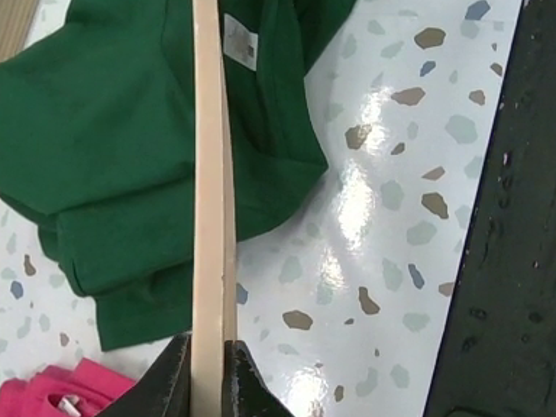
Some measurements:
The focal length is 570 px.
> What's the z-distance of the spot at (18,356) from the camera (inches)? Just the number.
17.1
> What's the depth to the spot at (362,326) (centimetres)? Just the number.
35.8
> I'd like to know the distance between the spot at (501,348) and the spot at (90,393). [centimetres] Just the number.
26.7
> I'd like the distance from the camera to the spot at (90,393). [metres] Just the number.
0.373
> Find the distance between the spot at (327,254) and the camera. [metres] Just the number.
0.375
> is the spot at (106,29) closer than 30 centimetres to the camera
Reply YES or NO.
NO.
